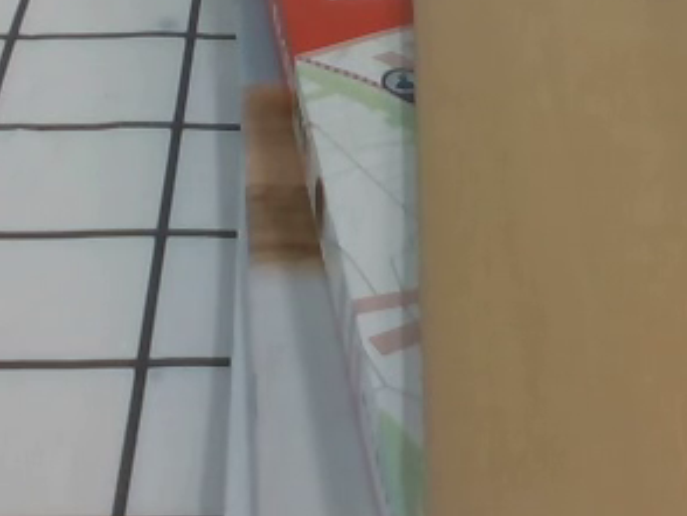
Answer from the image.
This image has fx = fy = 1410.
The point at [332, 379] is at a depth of 27.8 centimeters.
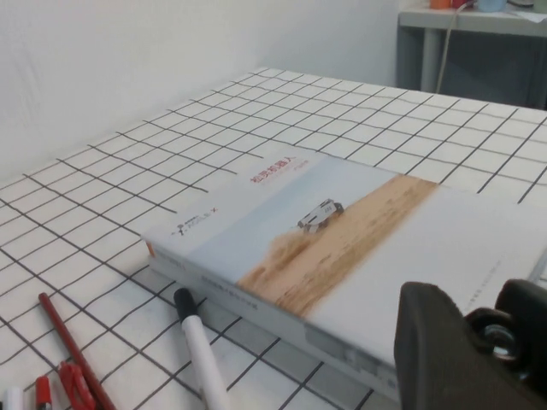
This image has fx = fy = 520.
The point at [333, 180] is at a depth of 50.9 centimeters.
